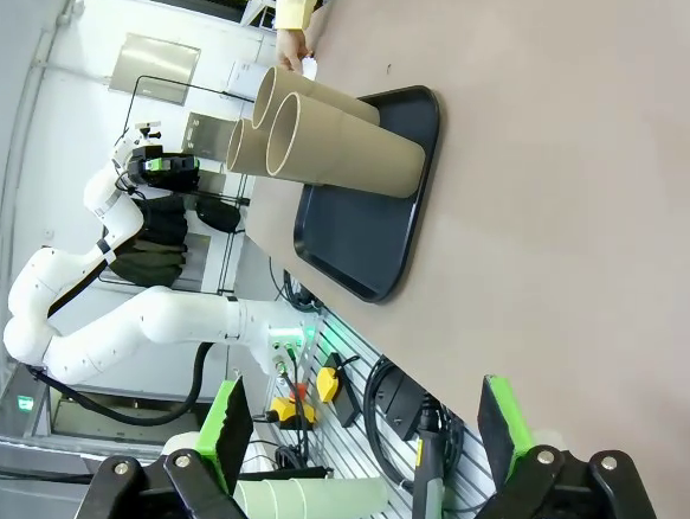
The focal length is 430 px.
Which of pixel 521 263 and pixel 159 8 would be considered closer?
pixel 521 263

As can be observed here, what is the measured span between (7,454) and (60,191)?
2.507m

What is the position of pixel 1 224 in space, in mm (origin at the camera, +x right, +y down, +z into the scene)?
(-3293, -357, 3173)

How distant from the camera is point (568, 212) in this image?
0.973 feet

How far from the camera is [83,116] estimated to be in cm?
349.8

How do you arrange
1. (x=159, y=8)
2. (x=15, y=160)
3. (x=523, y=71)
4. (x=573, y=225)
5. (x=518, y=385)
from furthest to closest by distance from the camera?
1. (x=159, y=8)
2. (x=15, y=160)
3. (x=523, y=71)
4. (x=518, y=385)
5. (x=573, y=225)

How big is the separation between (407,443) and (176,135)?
159.02 inches

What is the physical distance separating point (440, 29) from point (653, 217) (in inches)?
14.25

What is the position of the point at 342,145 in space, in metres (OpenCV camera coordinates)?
(-0.003, -0.110, 0.405)

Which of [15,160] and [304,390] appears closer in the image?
[304,390]

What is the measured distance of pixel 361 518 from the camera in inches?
26.39

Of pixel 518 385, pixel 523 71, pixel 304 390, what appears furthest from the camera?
pixel 304 390

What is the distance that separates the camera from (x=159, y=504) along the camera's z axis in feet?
0.300

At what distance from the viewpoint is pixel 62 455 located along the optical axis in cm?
273.3

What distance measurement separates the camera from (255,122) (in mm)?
549

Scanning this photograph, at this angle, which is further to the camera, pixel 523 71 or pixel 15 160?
pixel 15 160

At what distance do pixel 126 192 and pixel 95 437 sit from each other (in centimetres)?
487.5

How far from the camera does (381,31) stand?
608 millimetres

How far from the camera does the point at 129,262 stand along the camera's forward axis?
12.171ft

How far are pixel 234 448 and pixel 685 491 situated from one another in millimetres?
261

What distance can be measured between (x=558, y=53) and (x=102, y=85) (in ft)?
14.292

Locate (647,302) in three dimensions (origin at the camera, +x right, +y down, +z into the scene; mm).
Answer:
(197, 27, 230)

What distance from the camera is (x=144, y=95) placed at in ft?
12.130
